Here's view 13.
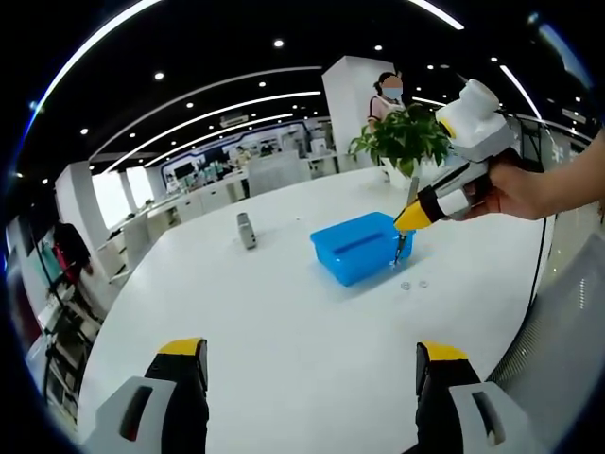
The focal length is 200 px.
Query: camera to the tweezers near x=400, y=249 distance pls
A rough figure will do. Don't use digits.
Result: Twenty-five centimetres.
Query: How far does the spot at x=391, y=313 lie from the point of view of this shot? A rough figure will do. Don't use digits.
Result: Twenty-five centimetres.
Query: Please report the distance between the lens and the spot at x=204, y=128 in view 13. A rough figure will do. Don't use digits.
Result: Four hundred ten centimetres.
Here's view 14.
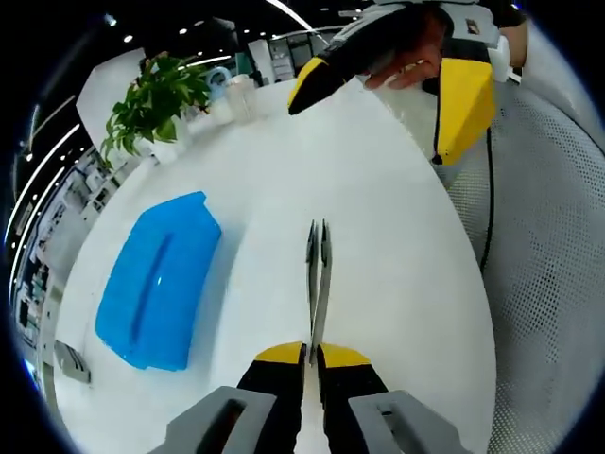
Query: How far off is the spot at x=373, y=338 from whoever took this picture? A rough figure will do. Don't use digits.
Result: Twelve centimetres.
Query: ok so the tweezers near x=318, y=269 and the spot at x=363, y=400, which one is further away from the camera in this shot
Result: The tweezers near x=318, y=269.
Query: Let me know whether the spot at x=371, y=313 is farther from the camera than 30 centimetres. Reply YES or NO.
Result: NO.
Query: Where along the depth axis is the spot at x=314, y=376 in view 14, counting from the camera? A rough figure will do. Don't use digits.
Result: Eleven centimetres.
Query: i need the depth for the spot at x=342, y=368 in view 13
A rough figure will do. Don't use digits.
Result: Nineteen centimetres.
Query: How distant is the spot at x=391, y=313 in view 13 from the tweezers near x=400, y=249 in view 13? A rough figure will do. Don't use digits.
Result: Nine centimetres.
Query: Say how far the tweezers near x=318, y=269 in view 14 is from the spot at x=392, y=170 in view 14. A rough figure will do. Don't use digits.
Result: Fifteen centimetres.
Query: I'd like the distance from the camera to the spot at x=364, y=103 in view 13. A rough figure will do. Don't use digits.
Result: Two hundred forty-seven centimetres.
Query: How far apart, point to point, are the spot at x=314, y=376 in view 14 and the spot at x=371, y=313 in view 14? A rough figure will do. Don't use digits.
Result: Six centimetres.
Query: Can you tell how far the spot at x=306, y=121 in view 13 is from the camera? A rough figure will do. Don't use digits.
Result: Four hundred sixty-four centimetres.
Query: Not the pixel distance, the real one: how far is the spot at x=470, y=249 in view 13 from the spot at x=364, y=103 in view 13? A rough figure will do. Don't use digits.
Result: Three hundred twelve centimetres.
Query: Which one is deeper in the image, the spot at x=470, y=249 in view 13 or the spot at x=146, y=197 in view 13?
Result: The spot at x=146, y=197 in view 13.
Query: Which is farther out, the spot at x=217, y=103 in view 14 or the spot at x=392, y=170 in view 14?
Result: The spot at x=217, y=103 in view 14.
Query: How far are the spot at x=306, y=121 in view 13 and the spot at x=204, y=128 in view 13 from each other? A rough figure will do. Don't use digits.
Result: Two hundred eighty centimetres.
